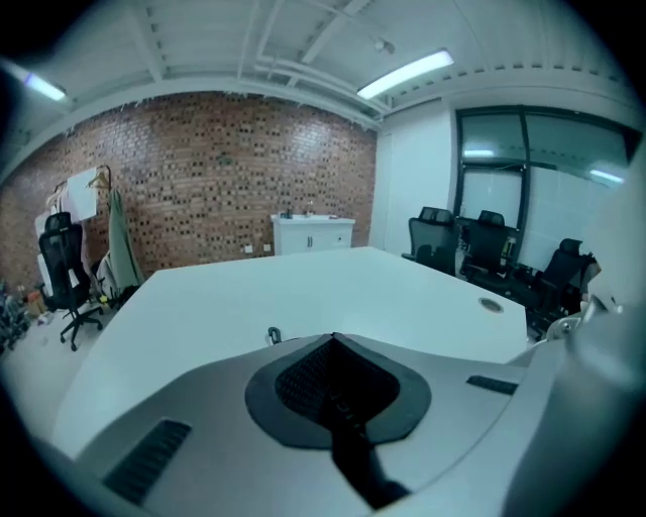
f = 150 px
Operator: Work out how far the spot at <320, 211> is from the camera's viewpoint.
A. 1.12 meters
B. 2.24 meters
C. 4.51 meters
D. 9.06 meters
Robot: B
Operator: Work out how far the spot at <206, 195> is from the camera's viewpoint.
A. 0.69 meters
B. 1.41 meters
C. 2.92 meters
D. 6.03 meters
Robot: B
Operator: Work out how far the spot at <204, 208> is from the camera's viewpoint.
A. 1.45 meters
B. 6.06 meters
C. 12.40 meters
D. 2.96 meters
Robot: A
Operator: Work out how far the spot at <410, 190> is from the camera's viewpoint.
A. 3.55 meters
B. 2.04 meters
Robot: B
Operator: Work out how far the spot at <220, 162> is from the camera's viewpoint.
A. 0.75 meters
B. 1.38 meters
C. 0.41 meters
D. 2.51 meters
Robot: B
Operator: Work out how far the spot at <399, 249> is from the camera's viewpoint.
A. 0.59 meters
B. 1.19 meters
C. 0.30 meters
D. 2.38 meters
Robot: D
